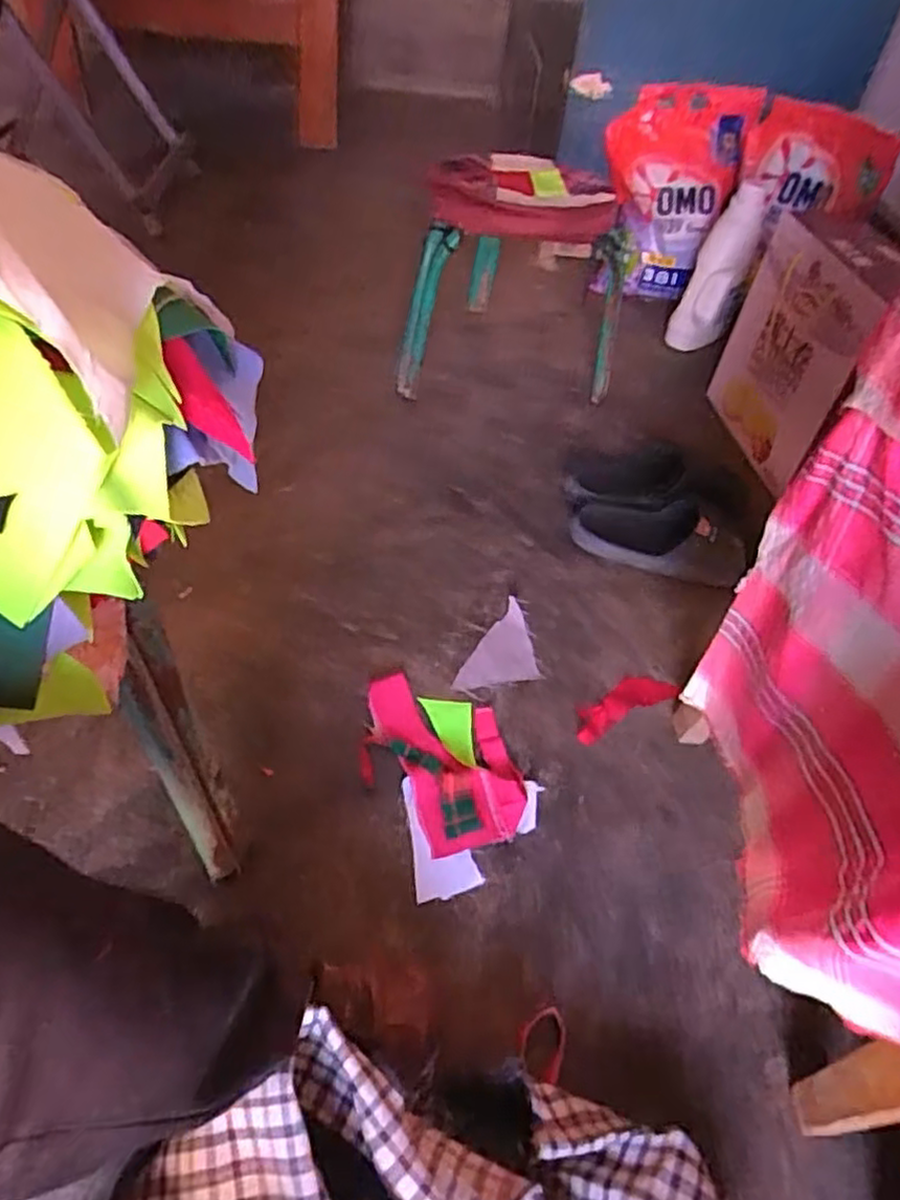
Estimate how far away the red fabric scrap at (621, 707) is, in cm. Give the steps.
Endpoints: (576, 737), (675, 685)
True size ≈ 12.9 cm
Size in pixels = √((675 − 576)² + (737 − 685)²) = 112 px
Focal length ≈ 720 px
Distance = focal length × true size / size in pixels = 720 × 12.9 / 112 = 82.9 cm
